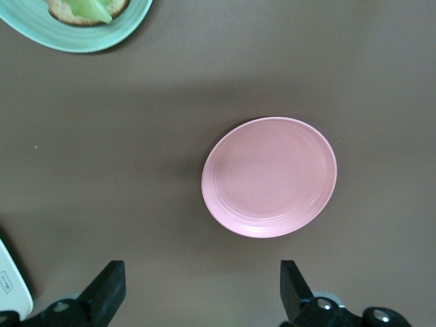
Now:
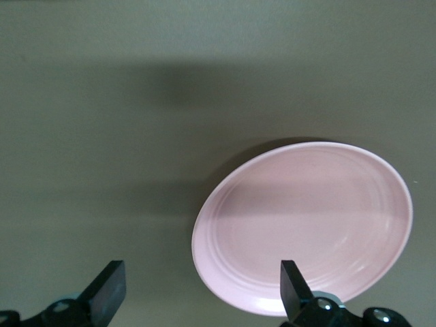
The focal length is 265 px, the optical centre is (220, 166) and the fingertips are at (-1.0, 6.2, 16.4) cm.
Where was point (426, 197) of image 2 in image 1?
[349, 153]
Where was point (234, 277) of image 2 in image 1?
[233, 215]
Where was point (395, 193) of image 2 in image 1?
[325, 151]
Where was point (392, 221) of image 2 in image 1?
[327, 169]
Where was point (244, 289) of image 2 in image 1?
[243, 223]
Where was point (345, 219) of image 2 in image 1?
[299, 169]
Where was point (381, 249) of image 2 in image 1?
[324, 187]
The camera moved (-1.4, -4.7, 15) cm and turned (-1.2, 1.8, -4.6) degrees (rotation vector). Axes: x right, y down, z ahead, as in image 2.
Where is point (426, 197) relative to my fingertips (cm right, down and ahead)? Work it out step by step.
Match in image 1: (349, 153)
Lens distortion: small
With the camera's turn undone = (349, 153) rotated by (1.2, -1.8, 4.6) degrees = (340, 158)
Parallax in x = 340 - 426 = -86 px
Pixels from centre = 340 - 220 = 120 px
Depth = (focal length * move right - pixels from centre * move ahead) / parallax = (265 * (-1.4) - 120 * 15) / (-86) = (-371 - 1800) / (-86) = -2171 / (-86) = 25.2 cm
Right of the camera ≈ 19.8 cm
Down from the camera ≈ 3.0 cm
From the fingertips = (right, down, depth) - fingertips = (19.8, 3.0, 25.2) - (-1.0, 6.2, 16.4) = (20.8, -3.2, 8.8) cm
Between the fingers? no
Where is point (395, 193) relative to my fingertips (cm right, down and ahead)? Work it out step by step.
Match in image 1: (325, 151)
Lens distortion: small
With the camera's turn undone = (325, 151) rotated by (1.2, -1.8, 4.6) degrees = (317, 154)
Parallax in x = 317 - 395 = -78 px
Pixels from centre = 317 - 220 = 97 px
Depth = (focal length * move right - pixels from centre * move ahead) / parallax = (265 * (-1.4) - 97 * 15) / (-78) = (-371 - 1455) / (-78) = -1826 / (-78) = 23.4 cm
Right of the camera ≈ 15.6 cm
Down from the camera ≈ 2.5 cm
From the fingertips = (right, down, depth) - fingertips = (15.6, 2.5, 23.4) - (-1.0, 6.2, 16.4) = (16.6, -3.7, 7.0) cm
Between the fingers? no
